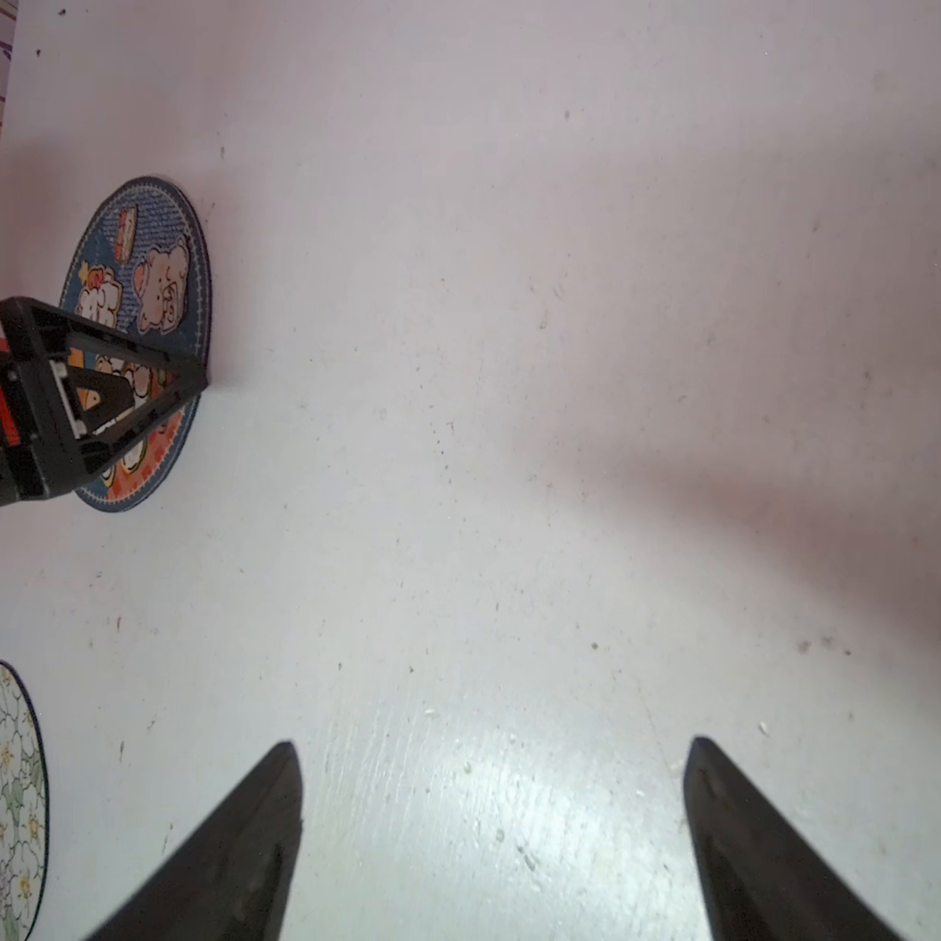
Operator: Based on this wrist cam shot, is the coaster at 138,276 left of where the TCP is now? Return a boolean.
Robot: true
Operator: Advance the TCP 50 cm along its approach direction: would it remain short of the coaster at 138,276? Return a boolean.
Robot: false
